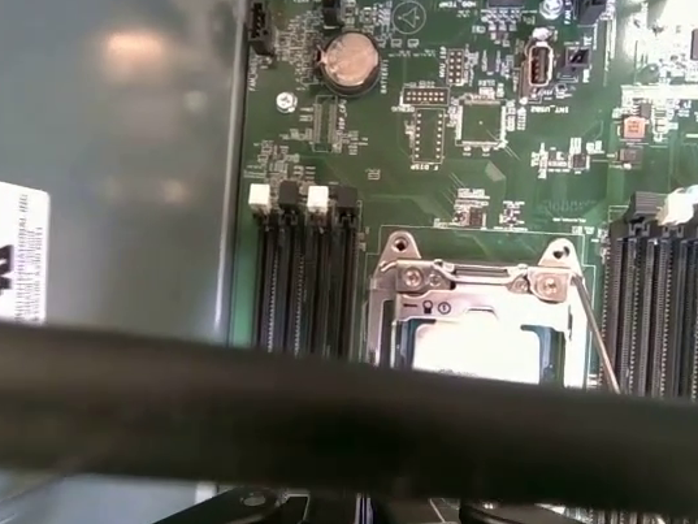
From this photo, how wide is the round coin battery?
2.3 cm

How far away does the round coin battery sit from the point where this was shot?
18.6 cm

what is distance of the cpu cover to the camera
17.8 cm

